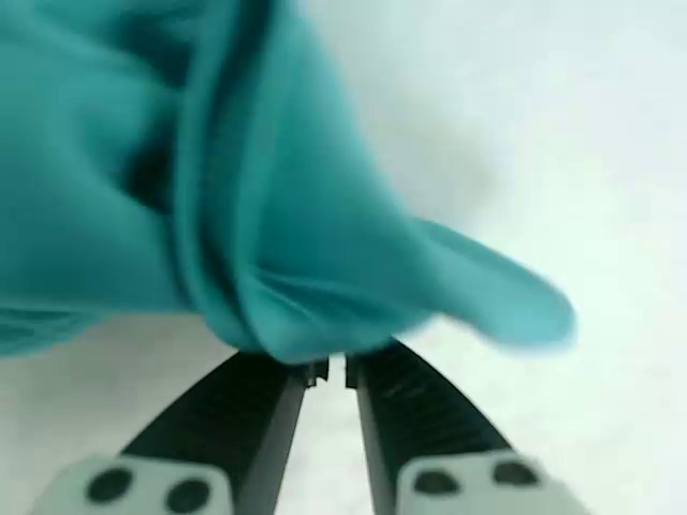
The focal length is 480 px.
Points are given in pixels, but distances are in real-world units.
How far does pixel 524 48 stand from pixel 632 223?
0.184ft

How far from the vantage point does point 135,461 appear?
75 millimetres

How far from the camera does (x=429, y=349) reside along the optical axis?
14.1cm

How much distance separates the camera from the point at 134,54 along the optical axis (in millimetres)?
119

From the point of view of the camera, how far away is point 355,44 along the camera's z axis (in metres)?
0.122

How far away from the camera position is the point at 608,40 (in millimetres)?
124

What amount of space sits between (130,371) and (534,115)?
0.432ft

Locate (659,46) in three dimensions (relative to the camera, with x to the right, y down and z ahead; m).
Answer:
(0.079, -0.054, 0.124)

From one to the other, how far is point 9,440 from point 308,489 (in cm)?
8.8

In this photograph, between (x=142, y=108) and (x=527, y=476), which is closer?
(x=527, y=476)

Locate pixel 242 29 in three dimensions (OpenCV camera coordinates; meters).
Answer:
(-0.027, -0.055, 0.116)

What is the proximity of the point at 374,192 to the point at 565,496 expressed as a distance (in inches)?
3.14

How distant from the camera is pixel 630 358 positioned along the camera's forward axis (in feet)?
0.465

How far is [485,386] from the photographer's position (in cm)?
14.5

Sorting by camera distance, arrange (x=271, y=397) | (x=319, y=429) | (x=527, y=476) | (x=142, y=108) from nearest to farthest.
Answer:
(x=527, y=476)
(x=271, y=397)
(x=142, y=108)
(x=319, y=429)

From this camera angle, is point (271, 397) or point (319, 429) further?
point (319, 429)

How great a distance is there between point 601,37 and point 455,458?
0.110m

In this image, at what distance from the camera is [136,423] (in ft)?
0.467

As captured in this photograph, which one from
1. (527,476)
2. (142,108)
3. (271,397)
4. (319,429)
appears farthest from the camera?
(319,429)

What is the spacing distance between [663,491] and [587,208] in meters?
0.095

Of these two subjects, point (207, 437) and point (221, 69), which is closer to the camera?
point (207, 437)

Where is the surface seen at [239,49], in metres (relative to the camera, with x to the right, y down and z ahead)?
(-0.027, -0.050, 0.117)

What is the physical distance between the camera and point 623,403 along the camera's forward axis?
0.145 m
